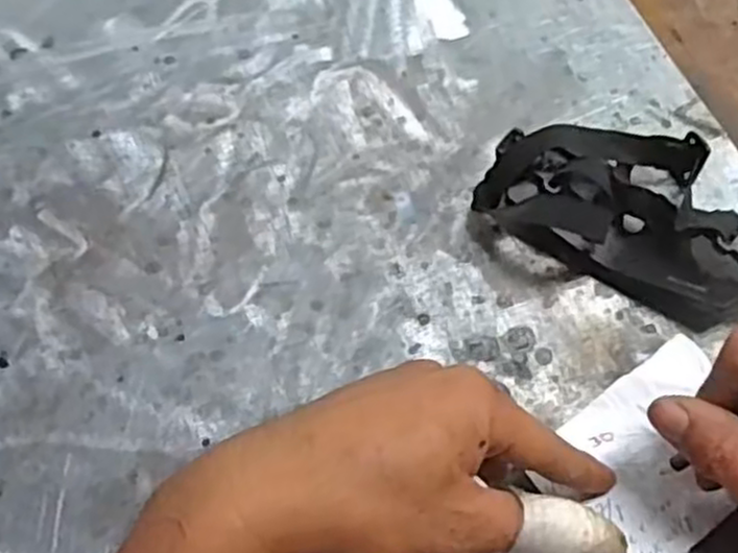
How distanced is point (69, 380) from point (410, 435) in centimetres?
19.7

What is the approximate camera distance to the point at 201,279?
0.40 meters

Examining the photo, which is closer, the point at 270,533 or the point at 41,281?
the point at 270,533

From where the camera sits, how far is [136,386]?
14.95 inches

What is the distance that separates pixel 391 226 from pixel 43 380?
0.18 meters

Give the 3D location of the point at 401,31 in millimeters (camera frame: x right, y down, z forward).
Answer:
(20, -137, 467)

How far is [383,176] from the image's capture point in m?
0.42

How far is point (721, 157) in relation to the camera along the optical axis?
1.346 feet

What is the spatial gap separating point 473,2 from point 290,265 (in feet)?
0.65

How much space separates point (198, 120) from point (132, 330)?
0.416ft

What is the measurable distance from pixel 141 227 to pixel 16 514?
0.15 metres

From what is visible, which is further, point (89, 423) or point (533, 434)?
point (89, 423)

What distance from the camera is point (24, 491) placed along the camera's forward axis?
1.193 ft

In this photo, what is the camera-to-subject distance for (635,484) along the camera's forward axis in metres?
0.33

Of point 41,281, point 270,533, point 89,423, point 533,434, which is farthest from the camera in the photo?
point 41,281

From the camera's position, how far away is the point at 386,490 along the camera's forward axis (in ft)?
0.83

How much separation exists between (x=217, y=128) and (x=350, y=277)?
119mm

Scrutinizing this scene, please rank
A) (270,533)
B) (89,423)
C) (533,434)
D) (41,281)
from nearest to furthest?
(270,533)
(533,434)
(89,423)
(41,281)

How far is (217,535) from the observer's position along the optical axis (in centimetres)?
23.7

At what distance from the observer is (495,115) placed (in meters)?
0.43

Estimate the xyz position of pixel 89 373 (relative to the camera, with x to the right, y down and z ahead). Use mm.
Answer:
(-129, 47, 385)

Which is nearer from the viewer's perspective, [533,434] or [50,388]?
[533,434]

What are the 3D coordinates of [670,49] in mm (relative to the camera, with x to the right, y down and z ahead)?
(172, -127, 451)
